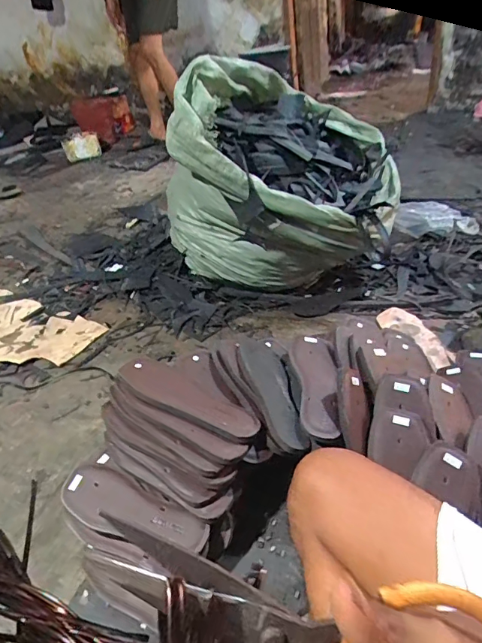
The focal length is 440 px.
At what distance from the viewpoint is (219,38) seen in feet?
6.77

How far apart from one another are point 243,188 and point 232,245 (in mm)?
183

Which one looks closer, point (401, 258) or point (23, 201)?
point (401, 258)

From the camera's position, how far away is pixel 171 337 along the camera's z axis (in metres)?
1.12

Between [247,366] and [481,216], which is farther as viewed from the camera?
[481,216]

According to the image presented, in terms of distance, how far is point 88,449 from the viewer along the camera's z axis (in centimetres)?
87.5

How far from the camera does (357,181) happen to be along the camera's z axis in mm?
1113

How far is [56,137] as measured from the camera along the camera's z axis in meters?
2.35

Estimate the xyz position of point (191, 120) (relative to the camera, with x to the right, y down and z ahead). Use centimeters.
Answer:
(-9.8, -39.9, 87.1)

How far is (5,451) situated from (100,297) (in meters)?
0.51

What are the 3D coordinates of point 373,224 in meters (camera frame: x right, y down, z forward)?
(0.311, -0.228, 1.031)

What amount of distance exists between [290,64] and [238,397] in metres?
1.96

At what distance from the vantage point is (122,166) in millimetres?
2090

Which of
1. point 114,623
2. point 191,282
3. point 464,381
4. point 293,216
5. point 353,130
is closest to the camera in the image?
point 114,623

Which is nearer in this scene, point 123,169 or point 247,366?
point 247,366

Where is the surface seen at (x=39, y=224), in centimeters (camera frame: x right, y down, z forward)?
(-78.3, -37.5, 170.4)

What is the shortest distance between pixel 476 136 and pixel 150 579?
2.48 metres

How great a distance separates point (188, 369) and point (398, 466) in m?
0.38

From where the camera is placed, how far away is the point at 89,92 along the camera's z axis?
2.37 m

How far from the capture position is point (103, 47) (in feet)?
7.32

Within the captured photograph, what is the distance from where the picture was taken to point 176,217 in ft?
3.78

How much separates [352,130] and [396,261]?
16.12 inches

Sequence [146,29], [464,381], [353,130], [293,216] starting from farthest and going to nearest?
[146,29], [353,130], [293,216], [464,381]
